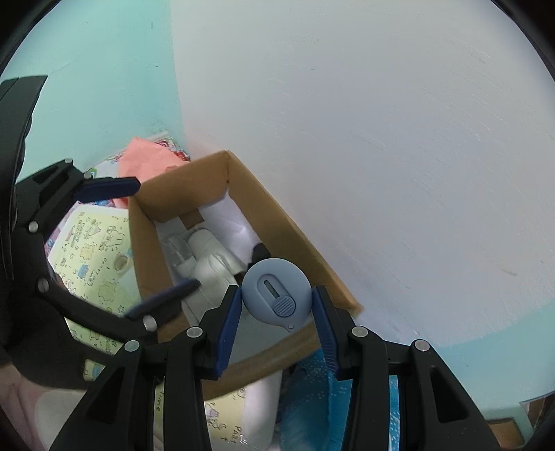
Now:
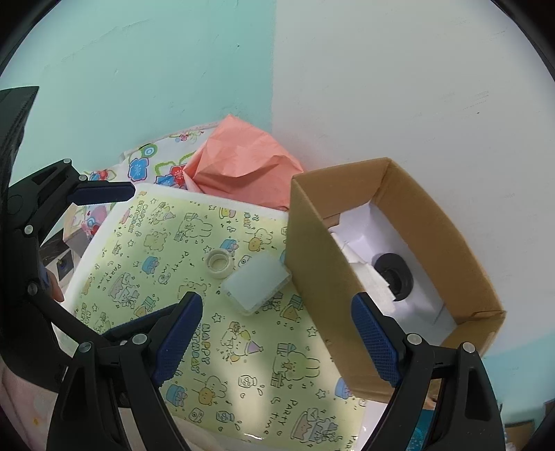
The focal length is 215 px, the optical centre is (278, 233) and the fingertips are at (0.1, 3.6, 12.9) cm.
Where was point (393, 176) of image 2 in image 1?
[231, 166]
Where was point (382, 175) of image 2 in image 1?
[225, 167]
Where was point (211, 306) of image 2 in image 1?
[118, 300]
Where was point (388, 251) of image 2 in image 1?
[259, 241]
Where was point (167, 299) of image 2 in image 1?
[92, 297]
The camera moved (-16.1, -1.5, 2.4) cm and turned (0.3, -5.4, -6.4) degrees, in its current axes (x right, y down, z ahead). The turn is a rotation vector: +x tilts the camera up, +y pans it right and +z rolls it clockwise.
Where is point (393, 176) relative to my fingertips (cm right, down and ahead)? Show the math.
Match in image 1: (231, 166)
Lens distortion: too large to triangulate
Depth by eye ≈ 22.4 cm
Right of the camera ≈ 13.7 cm
Down from the camera ≈ -6.8 cm
From the fingertips = (right, down, depth) - fingertips = (13.7, -6.8, 22.4) - (0.1, 3.6, 12.9) = (13.6, -10.4, 9.5) cm
Would the fingertips close on that exact spot? no
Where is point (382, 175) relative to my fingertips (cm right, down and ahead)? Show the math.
Match in image 1: (225, 167)
Lens distortion: too large to triangulate
Depth by eye ≈ 23.5 cm
Right of the camera ≈ 12.8 cm
Down from the camera ≈ -7.2 cm
From the fingertips = (right, down, depth) - fingertips = (12.8, -7.2, 23.5) - (0.1, 3.6, 12.9) = (12.7, -10.8, 10.6) cm
Would the fingertips close on that exact spot? no
